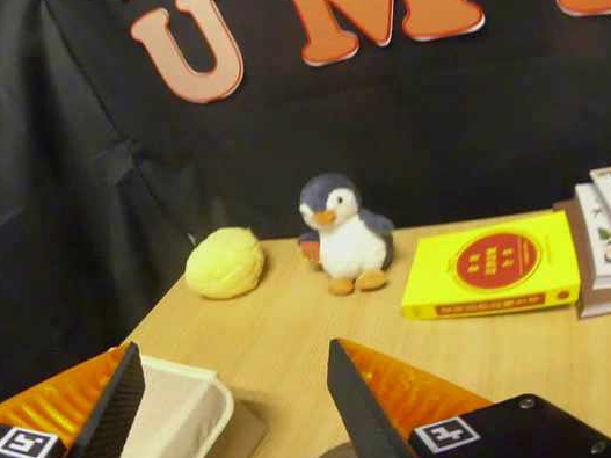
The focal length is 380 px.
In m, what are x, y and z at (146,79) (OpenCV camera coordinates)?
(-0.420, -0.466, 0.891)

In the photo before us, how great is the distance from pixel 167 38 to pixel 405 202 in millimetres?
723

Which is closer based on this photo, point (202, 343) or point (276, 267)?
point (202, 343)

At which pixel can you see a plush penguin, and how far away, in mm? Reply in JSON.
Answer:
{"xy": [346, 233], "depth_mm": 663}

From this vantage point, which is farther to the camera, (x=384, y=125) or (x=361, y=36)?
(x=384, y=125)

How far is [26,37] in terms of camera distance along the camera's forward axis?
79.0 centimetres

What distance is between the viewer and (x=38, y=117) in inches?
34.61

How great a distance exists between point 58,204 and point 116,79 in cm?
46.9

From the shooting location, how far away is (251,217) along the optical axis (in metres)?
1.096

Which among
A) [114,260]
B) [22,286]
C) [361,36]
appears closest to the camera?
[361,36]

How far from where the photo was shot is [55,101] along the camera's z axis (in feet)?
3.017

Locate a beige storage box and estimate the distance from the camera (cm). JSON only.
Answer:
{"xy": [171, 443], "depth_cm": 30.9}

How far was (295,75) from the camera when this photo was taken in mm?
733

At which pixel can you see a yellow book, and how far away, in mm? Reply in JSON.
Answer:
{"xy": [493, 266], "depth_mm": 538}

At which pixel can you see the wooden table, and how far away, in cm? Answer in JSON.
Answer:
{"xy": [518, 362], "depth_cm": 43.1}

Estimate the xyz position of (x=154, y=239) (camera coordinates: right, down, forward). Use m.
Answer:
(-0.500, 0.047, 1.202)

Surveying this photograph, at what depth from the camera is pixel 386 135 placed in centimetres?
74.8

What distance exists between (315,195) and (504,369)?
44.0 cm

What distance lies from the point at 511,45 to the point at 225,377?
2.653 feet

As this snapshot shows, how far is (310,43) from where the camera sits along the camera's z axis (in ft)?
2.192

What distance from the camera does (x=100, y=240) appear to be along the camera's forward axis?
108.5 centimetres
